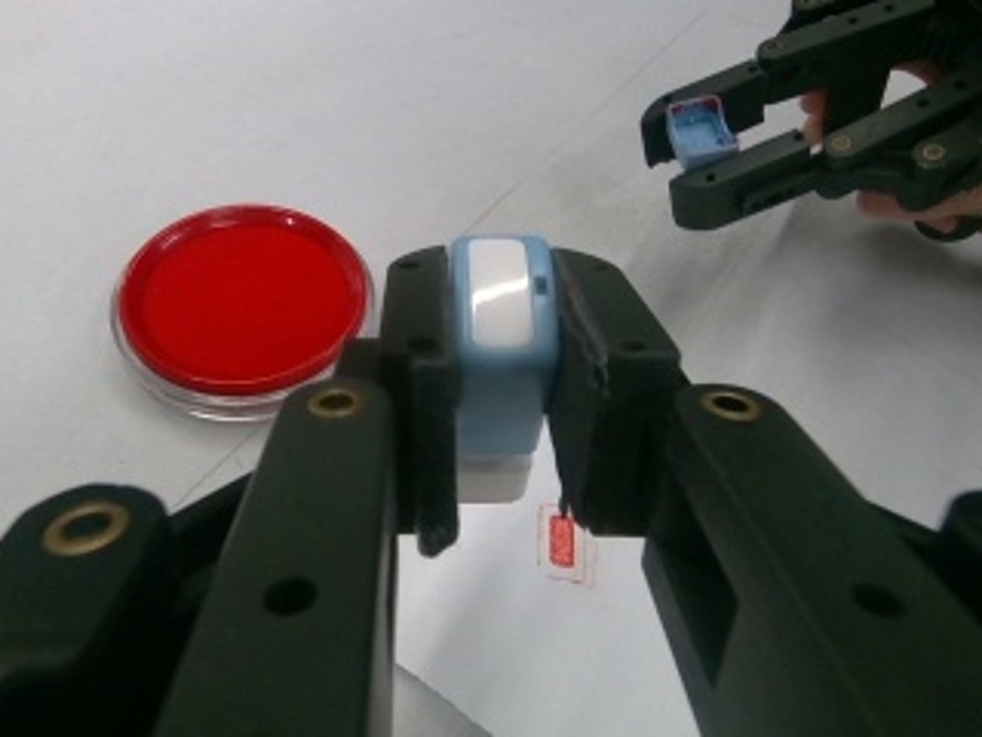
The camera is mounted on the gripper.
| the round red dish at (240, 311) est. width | 2.9 inches |
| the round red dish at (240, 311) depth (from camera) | 8.0 inches |
